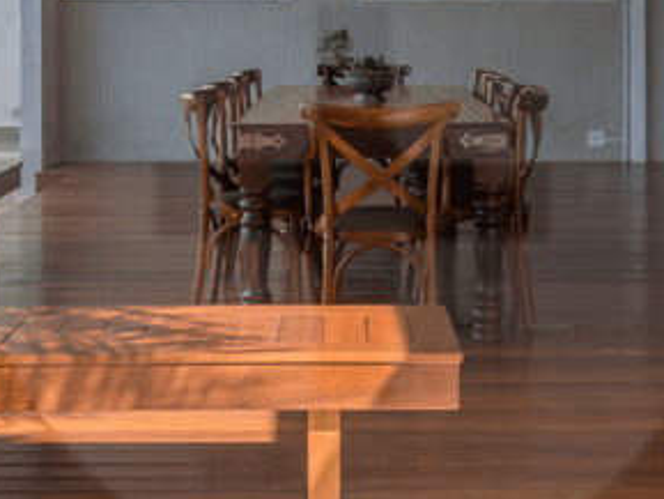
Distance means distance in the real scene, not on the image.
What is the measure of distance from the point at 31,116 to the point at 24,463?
9.00m

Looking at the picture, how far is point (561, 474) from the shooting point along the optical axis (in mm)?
4239

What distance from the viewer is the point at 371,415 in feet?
16.1

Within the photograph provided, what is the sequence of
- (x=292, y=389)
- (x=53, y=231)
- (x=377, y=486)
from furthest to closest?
(x=53, y=231) > (x=377, y=486) > (x=292, y=389)

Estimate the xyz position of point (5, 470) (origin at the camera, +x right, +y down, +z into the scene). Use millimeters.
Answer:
(-763, 515, 4324)

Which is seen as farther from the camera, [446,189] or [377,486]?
[446,189]

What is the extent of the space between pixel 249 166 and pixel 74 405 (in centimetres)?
316

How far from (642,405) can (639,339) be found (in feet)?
3.54

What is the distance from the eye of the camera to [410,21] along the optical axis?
13.5m

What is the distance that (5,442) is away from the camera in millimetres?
4604

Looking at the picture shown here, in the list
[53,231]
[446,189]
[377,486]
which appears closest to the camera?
[377,486]

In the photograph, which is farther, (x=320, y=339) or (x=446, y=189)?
(x=446, y=189)

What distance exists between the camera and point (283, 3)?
1357cm

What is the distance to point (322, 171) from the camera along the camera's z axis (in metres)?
5.71

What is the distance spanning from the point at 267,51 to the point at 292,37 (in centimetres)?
21

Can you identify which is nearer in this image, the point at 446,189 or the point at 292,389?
the point at 292,389

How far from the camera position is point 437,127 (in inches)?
223

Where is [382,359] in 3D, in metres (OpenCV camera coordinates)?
(0.09, 0.20, 3.37)

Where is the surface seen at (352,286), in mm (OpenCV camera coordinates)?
(82, 144, 7285)

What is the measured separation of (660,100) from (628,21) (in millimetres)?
622

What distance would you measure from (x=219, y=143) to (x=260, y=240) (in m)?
0.60

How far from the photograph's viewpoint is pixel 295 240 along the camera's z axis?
6760mm

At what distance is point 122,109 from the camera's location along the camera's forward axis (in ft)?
45.2
